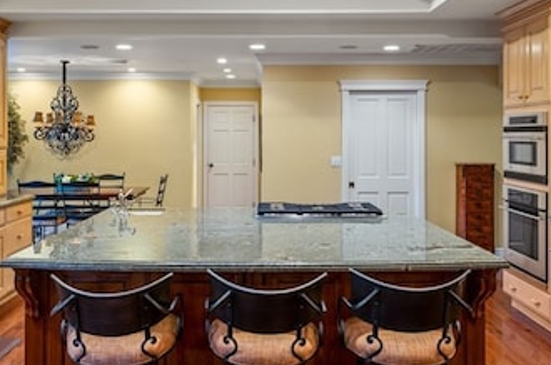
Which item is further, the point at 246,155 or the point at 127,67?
the point at 246,155

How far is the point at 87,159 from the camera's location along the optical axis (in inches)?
335

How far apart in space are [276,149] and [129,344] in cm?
430

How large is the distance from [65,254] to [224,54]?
4.16 m

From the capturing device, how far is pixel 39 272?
2558 mm

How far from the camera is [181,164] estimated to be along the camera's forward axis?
8590 millimetres

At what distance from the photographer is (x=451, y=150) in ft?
21.0

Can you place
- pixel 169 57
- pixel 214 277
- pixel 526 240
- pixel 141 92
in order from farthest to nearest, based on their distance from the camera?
pixel 141 92 → pixel 169 57 → pixel 526 240 → pixel 214 277

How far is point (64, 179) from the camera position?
22.8 ft

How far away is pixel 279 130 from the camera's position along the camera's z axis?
6.34m

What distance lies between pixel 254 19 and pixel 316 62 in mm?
1911

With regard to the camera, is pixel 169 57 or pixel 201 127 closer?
pixel 169 57

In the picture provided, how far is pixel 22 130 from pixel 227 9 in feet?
17.2

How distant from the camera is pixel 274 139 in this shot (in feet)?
20.8

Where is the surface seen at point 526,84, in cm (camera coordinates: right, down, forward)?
(195, -77, 406)

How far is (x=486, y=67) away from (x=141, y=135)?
5.30m

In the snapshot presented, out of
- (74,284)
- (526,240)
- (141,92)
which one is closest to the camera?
(74,284)

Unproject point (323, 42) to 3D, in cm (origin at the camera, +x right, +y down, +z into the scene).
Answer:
(47, -141, 515)

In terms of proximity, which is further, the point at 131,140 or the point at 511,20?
the point at 131,140

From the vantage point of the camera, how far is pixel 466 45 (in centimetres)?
549

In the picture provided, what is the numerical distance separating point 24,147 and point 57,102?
1.52 metres

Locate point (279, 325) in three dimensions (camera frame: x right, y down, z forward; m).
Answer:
(0.01, 0.55, 2.11)

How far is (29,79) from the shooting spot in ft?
27.5
